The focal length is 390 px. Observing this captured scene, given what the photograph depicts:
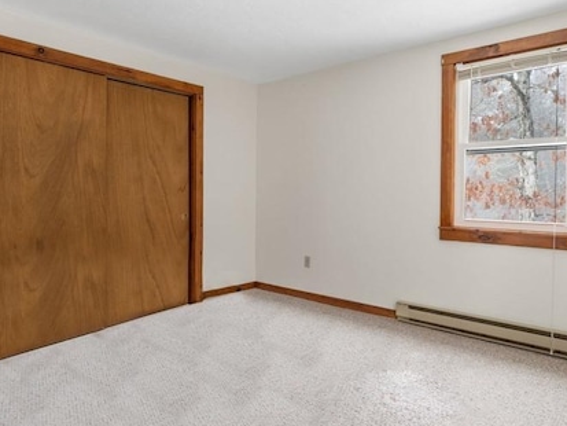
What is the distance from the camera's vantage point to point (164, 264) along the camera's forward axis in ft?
11.8

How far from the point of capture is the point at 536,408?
201 cm

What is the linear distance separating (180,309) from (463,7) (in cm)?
331

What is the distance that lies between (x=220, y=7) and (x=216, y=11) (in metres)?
0.07

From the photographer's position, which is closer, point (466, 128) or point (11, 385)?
point (11, 385)

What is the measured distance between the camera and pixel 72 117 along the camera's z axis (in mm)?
2886

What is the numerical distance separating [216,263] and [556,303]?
9.58ft

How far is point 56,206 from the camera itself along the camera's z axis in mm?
2824

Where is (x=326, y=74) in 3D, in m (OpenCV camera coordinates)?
(0.42, -1.38, 3.87)

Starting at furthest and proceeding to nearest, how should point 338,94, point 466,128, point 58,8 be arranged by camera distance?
1. point 338,94
2. point 466,128
3. point 58,8

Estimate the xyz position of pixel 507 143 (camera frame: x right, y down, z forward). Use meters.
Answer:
(1.68, -0.52, 2.95)

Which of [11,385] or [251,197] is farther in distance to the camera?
[251,197]

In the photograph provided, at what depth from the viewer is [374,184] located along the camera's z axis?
356cm

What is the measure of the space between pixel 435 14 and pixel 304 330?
2522 millimetres

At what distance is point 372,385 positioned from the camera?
2.23 meters

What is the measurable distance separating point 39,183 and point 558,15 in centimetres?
379

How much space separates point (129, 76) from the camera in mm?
3229

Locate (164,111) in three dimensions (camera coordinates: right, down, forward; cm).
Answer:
(-111, -93, 354)

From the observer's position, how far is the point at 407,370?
243 centimetres

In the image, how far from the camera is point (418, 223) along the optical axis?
10.9ft

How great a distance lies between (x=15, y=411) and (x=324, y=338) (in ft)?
6.44

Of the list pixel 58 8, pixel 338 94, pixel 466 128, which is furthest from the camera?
pixel 338 94

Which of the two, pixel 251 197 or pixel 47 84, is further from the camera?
pixel 251 197
